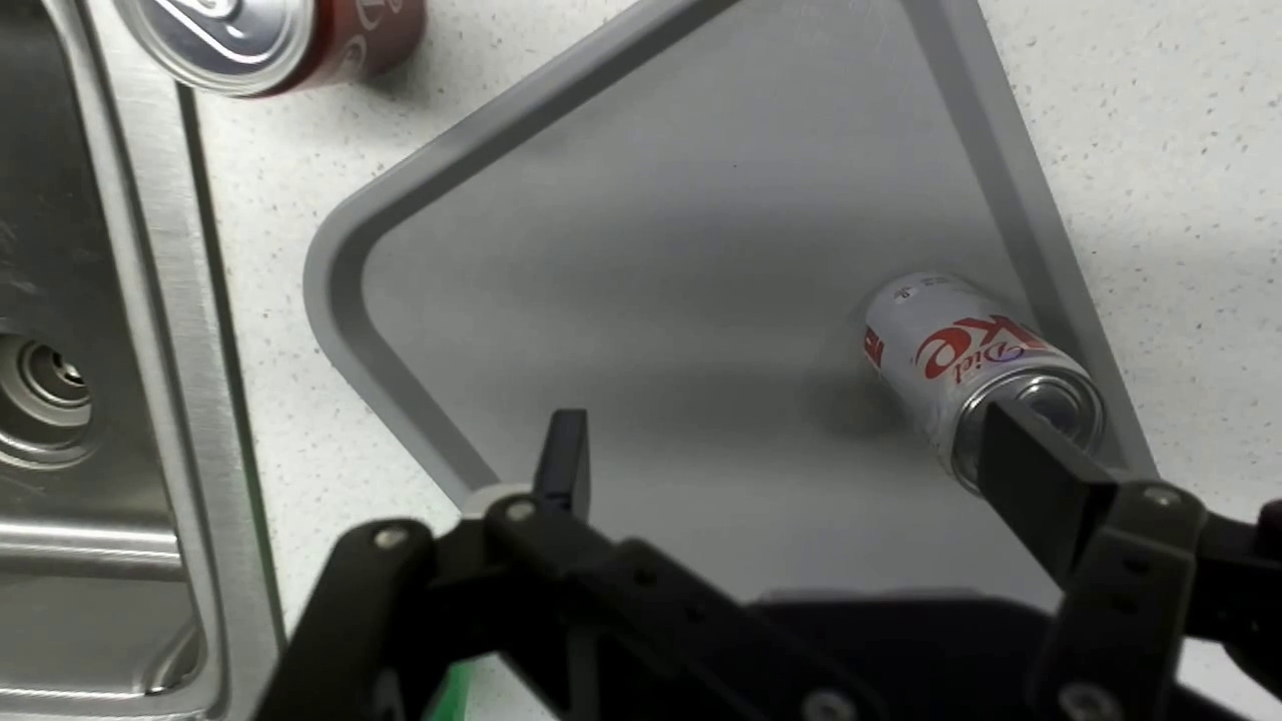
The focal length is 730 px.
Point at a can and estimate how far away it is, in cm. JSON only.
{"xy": [954, 356], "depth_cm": 25.9}
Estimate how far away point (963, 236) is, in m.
0.327
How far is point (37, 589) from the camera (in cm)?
51.0
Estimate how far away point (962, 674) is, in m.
0.082
